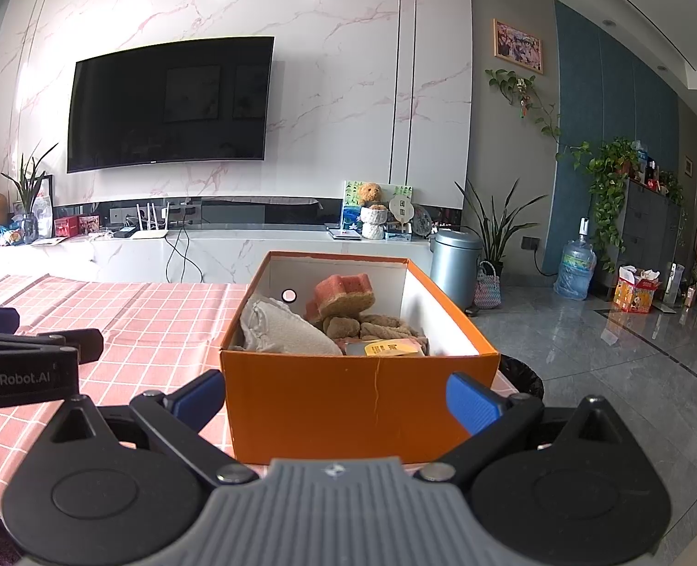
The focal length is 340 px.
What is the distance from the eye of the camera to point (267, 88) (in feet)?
4.85

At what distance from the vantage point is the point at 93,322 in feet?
1.46

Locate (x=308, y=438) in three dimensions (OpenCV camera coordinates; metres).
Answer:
(-0.030, 0.120, 0.245)

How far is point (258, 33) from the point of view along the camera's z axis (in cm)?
144.7

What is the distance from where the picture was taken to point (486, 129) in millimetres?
1840

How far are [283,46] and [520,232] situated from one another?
185.0 cm

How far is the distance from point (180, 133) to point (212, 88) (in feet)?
0.91

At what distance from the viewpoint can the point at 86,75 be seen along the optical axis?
1222mm

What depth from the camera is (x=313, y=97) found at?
1.63m

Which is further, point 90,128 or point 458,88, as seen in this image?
point 458,88

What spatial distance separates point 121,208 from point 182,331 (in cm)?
161.5

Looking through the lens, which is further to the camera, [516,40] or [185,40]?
[516,40]

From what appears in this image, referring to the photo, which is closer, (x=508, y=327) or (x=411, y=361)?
(x=411, y=361)

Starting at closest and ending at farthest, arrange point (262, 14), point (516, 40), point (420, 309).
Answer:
point (420, 309) < point (262, 14) < point (516, 40)

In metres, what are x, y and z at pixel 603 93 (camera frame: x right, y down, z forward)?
(1.977, -1.475, 1.799)

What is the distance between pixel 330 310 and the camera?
1.366 ft

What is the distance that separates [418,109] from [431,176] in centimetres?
39.7

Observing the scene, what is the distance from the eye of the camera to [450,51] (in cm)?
163.3

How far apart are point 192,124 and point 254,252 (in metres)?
0.74

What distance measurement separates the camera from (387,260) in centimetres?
50.8

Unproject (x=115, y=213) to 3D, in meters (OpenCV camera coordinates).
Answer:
(-1.314, -0.406, 1.604)

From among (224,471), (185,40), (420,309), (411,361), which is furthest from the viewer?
(185,40)

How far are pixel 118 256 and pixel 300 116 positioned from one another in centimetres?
118.2
